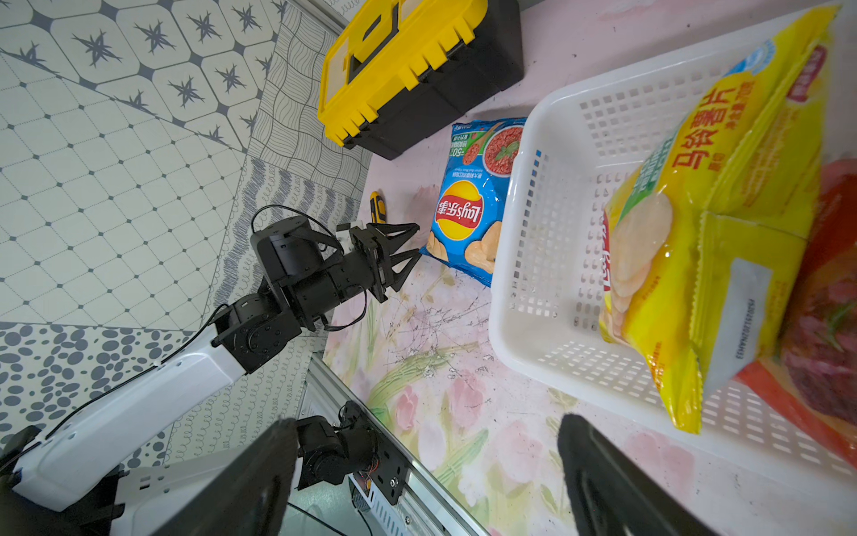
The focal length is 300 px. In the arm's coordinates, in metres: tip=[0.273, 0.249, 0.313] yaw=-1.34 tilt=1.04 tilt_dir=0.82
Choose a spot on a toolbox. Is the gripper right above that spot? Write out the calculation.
Toolbox: pixel (421, 58)
Spot straight below the gripper: (603, 400)
Offset right in the image ≈ -0.139 m
Offset up in the image ≈ 0.397 m
Image right, in the arm's axes = (cos(yaw), sin(yaw)) = (cos(-1.34), sin(-1.34)) = (0.229, -0.973)
Image up, in the arm's axes = (-sin(yaw), cos(yaw)) = (0.973, 0.229)
Move = offset right * image right + offset up * image up = -0.139 * (0.229, -0.973) + 0.397 * (0.973, 0.229) = (0.354, 0.226) m
Target = tip + move = (0.273, 0.249) + (0.354, 0.226) = (0.627, 0.475) m
Distance to move = sqrt(0.354^2 + 0.226^2) = 0.420 m
Lined up (within 0.02 m)? 0.420 >= 0.02, so no
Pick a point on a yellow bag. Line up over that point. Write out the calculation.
Yellow bag: pixel (709, 215)
Spot straight below the gripper: (603, 400)
Offset right in the image ≈ 0.083 m
Offset up in the image ≈ 0.082 m
Image right, in the arm's axes = (cos(yaw), sin(yaw)) = (cos(-1.34), sin(-1.34)) = (0.229, -0.973)
Image up, in the arm's axes = (-sin(yaw), cos(yaw)) = (0.973, 0.229)
Move = offset right * image right + offset up * image up = 0.083 * (0.229, -0.973) + 0.082 * (0.973, 0.229) = (0.099, -0.062) m
Target = tip + move = (0.273, 0.249) + (0.099, -0.062) = (0.372, 0.187) m
Distance to move = sqrt(0.099^2 + (-0.062)^2) = 0.117 m
Lined up before moving (within 0.02 m)? 0.117 >= 0.02, so no
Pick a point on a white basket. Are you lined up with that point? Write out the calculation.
White basket: pixel (599, 123)
Spot straight below the gripper: (603, 400)
Offset right in the image ≈ 0.032 m
Offset up in the image ≈ 0.248 m
Image right, in the arm's axes = (cos(yaw), sin(yaw)) = (cos(-1.34), sin(-1.34)) = (0.229, -0.973)
Image up, in the arm's axes = (-sin(yaw), cos(yaw)) = (0.973, 0.229)
Move = offset right * image right + offset up * image up = 0.032 * (0.229, -0.973) + 0.248 * (0.973, 0.229) = (0.249, 0.026) m
Target = tip + move = (0.273, 0.249) + (0.249, 0.026) = (0.522, 0.275) m
Distance to move = sqrt(0.249^2 + 0.026^2) = 0.250 m
Lined up (within 0.02 m)? 0.250 >= 0.02, so no
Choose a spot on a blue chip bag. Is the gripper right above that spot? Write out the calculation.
Blue chip bag: pixel (486, 142)
Spot straight below the gripper: (603, 400)
Offset right in the image ≈ -0.096 m
Offset up in the image ≈ 0.293 m
Image right, in the arm's axes = (cos(yaw), sin(yaw)) = (cos(-1.34), sin(-1.34)) = (0.229, -0.973)
Image up, in the arm's axes = (-sin(yaw), cos(yaw)) = (0.973, 0.229)
Move = offset right * image right + offset up * image up = -0.096 * (0.229, -0.973) + 0.293 * (0.973, 0.229) = (0.263, 0.161) m
Target = tip + move = (0.273, 0.249) + (0.263, 0.161) = (0.536, 0.410) m
Distance to move = sqrt(0.263^2 + 0.161^2) = 0.308 m
Lined up (within 0.02 m)? 0.308 >= 0.02, so no
